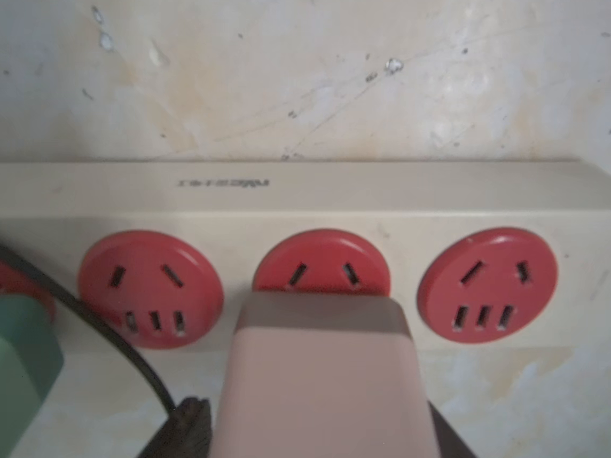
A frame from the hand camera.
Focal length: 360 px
Please estimate how far the power strip lies ahead of the gripper tips along its pointing axis. (in mm)
about 12 millimeters
The power strip: how far above or below the gripper axis, as the wrist camera sees it? (in mm)
up by 49 millimeters
Left or right: which way must the jaws travel to line up with the power strip?
left
